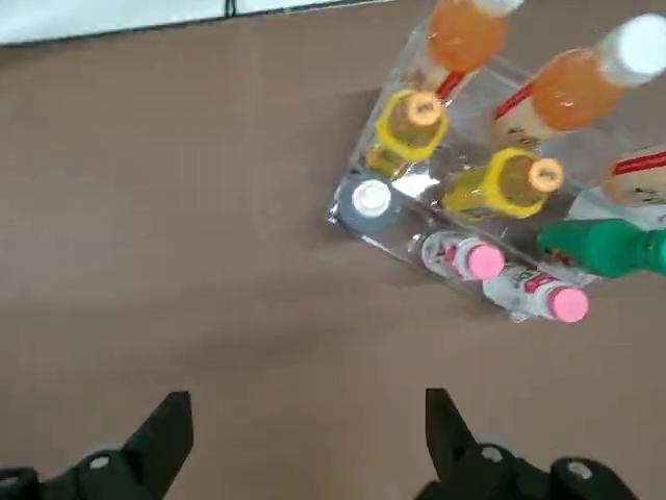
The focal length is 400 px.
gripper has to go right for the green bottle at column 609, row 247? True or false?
True.
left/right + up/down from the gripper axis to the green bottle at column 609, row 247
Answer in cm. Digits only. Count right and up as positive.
29.5, 2.8
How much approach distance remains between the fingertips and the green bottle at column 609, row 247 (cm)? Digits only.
26.8
